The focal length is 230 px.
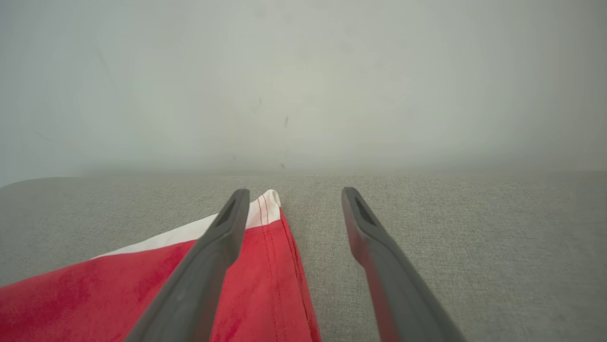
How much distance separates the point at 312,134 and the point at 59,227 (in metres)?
0.36

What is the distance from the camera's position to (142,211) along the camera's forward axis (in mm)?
271

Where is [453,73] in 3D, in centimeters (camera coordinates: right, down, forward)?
(17.9, -14.0, 27.4)

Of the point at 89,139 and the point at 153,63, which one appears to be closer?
the point at 153,63

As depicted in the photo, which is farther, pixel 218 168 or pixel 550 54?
pixel 218 168

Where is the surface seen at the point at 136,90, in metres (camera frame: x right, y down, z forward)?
(-0.275, -0.163, 0.370)

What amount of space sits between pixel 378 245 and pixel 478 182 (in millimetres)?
187

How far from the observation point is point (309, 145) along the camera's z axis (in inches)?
14.94

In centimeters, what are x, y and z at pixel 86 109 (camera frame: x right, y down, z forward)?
(-40.8, -15.0, 41.5)

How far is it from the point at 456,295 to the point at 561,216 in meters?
0.11

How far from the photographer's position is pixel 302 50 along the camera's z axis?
11.38 inches

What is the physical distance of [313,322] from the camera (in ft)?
0.47

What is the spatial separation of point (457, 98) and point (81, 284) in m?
0.45

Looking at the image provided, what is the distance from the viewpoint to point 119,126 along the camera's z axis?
427 millimetres

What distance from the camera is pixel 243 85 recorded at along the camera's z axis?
33.4 centimetres

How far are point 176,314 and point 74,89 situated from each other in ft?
1.79

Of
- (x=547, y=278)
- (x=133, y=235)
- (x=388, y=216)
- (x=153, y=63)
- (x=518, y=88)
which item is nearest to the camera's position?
(x=547, y=278)

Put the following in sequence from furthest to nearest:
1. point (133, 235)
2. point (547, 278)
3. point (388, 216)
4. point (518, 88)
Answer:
point (518, 88) → point (133, 235) → point (388, 216) → point (547, 278)

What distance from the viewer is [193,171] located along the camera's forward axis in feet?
1.54

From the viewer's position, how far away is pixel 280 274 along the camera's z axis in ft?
0.59

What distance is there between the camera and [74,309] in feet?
0.60

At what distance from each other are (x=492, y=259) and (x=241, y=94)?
1.138ft

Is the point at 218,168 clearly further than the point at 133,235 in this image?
Yes
